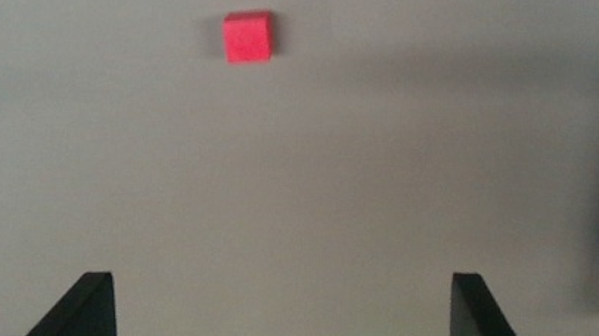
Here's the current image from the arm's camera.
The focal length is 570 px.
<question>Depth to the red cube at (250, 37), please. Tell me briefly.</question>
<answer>The camera is 45.2 cm from the red cube at (250, 37).</answer>
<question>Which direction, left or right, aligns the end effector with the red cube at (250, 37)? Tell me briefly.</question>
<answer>That's left.</answer>
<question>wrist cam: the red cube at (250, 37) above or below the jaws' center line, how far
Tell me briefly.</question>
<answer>Roughly 8.2 cm up.</answer>
